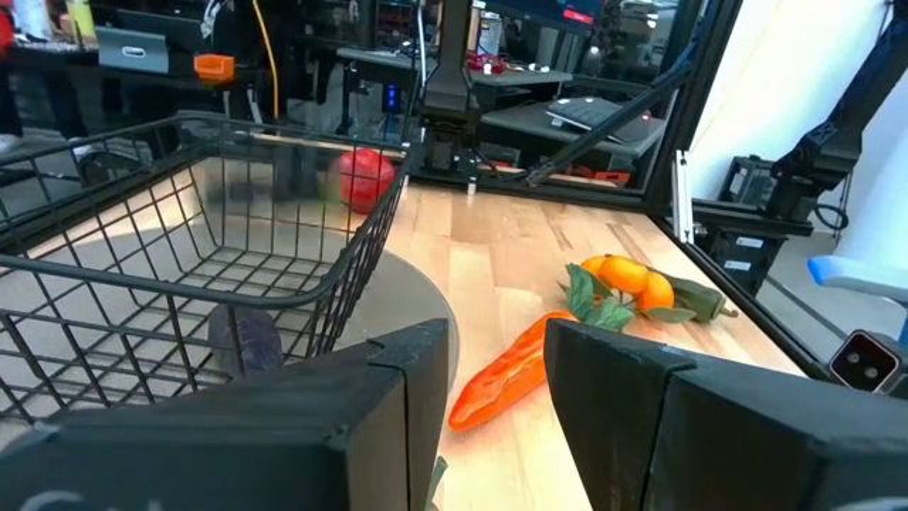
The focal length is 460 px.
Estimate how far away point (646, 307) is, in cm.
44.7
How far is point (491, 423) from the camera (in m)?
0.348
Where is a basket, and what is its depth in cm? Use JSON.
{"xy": [200, 229], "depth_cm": 51.0}
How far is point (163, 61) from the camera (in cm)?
168.8
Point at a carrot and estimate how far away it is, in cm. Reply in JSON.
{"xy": [512, 375], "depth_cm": 35.7}
